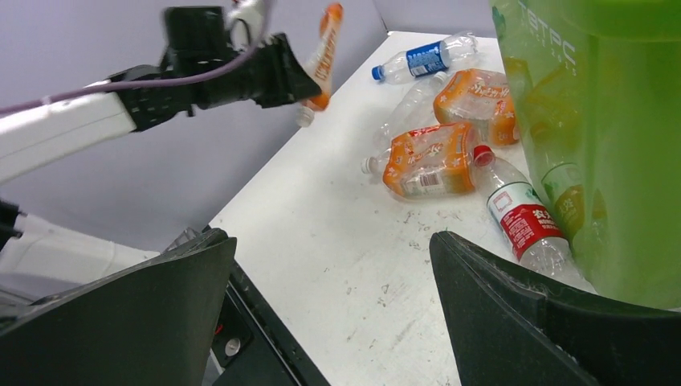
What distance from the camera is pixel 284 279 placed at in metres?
0.612

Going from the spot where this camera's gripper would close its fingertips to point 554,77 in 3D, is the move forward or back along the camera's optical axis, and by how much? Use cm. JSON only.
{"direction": "forward", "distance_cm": 8.3}

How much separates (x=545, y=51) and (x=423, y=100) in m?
0.422

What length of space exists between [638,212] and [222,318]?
597mm

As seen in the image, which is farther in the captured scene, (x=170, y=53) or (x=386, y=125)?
(x=386, y=125)

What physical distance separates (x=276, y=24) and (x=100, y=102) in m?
0.513

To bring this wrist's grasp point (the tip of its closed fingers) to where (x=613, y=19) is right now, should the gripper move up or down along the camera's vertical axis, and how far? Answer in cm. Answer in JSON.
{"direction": "up", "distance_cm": 8.1}

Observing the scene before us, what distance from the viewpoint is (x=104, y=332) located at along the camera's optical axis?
68 mm

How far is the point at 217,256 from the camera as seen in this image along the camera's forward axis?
0.131 meters

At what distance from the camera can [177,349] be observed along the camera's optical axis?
0.324ft

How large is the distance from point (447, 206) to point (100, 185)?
66.6cm

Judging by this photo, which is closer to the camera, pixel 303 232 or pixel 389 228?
pixel 389 228

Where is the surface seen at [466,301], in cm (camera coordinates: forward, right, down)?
(11.2, 4.1, 3.5)

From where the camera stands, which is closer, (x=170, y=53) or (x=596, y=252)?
(x=596, y=252)

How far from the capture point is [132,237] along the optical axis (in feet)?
2.531

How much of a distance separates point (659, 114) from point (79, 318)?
224 millimetres

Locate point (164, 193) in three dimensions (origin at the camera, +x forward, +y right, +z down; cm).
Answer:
(77.7, -38.9, 0.2)

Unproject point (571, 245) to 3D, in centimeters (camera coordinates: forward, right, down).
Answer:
(38.5, 26.1, 5.9)

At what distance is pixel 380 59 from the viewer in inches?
35.05

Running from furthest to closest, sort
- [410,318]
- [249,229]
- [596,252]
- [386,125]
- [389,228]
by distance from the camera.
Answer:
[249,229] > [386,125] > [389,228] > [410,318] > [596,252]

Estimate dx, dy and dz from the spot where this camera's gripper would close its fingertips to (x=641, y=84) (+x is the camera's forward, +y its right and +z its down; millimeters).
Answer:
(2, 136, -66)

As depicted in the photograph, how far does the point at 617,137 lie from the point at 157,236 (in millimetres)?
850

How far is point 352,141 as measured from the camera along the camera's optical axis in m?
0.747

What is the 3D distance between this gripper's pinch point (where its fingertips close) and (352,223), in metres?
0.466

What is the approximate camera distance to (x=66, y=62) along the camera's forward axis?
1.934 feet

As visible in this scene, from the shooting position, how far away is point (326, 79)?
56.1cm

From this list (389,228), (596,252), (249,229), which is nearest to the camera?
(596,252)
